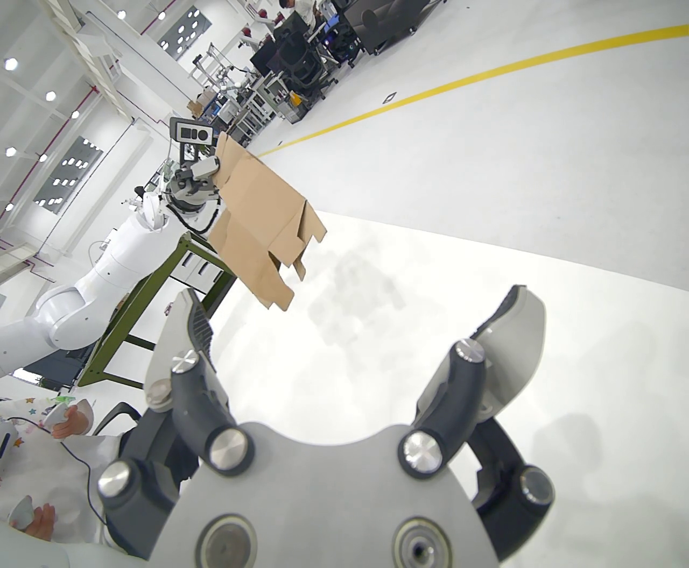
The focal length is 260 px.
| distance camera to the carton seen at [257, 225] | 334 mm |
| the surface at [300, 92] observed depth | 3566 mm |
| the surface at [204, 407] depth value | 63 mm |
| extra camera distance the surface at [413, 92] compared to the surface at [178, 319] | 2007 mm |
